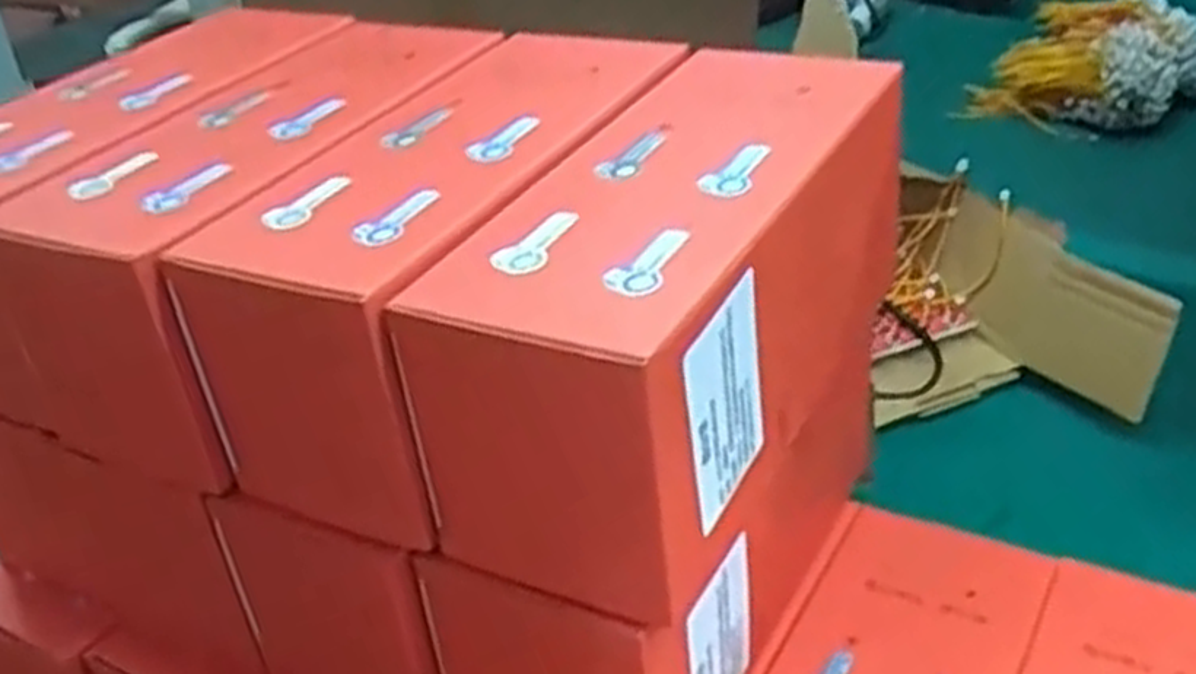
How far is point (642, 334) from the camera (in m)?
0.309
